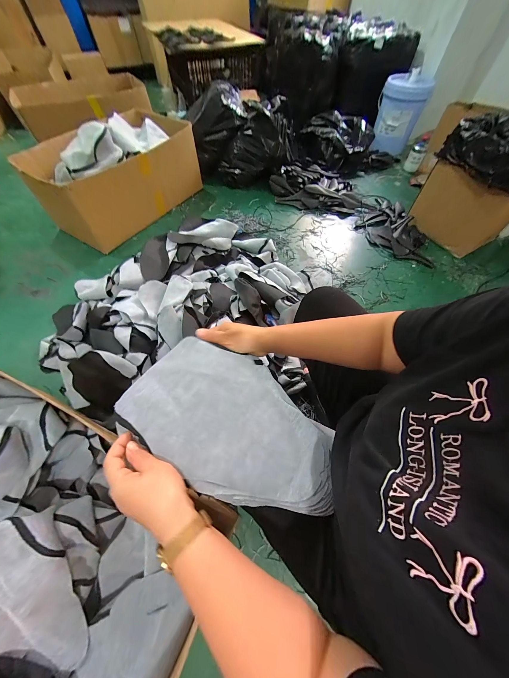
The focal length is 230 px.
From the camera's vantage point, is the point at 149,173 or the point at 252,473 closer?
the point at 252,473

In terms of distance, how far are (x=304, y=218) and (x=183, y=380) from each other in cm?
134.2

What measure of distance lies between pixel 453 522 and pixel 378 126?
8.060 ft

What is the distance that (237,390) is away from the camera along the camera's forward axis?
0.35 metres

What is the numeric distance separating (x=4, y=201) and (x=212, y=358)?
175.6 centimetres

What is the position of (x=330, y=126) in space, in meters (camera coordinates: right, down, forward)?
(0.530, -1.486, 1.646)

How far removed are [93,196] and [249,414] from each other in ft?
3.85

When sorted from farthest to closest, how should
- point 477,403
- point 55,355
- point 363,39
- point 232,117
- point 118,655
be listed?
point 363,39, point 232,117, point 55,355, point 118,655, point 477,403

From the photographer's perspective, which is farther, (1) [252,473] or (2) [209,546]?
(1) [252,473]

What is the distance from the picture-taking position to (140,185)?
43.39 inches

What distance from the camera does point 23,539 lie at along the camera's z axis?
1.279ft

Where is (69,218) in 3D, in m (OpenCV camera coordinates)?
(-0.847, -0.547, 1.068)

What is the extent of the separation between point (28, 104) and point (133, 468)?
2074 millimetres

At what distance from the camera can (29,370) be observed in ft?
2.69

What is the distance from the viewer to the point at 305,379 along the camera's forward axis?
2.480ft

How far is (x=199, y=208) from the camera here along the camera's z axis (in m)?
1.39

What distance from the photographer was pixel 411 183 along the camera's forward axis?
1648mm

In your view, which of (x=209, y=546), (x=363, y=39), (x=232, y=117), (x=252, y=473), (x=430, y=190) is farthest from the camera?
(x=363, y=39)

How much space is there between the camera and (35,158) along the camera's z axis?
1.01 meters

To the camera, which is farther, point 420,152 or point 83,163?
point 420,152

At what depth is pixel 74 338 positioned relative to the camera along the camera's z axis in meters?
0.85

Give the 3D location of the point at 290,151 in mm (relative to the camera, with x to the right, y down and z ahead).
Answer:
(230, -1211, 1518)

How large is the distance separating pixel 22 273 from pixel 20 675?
1.33m
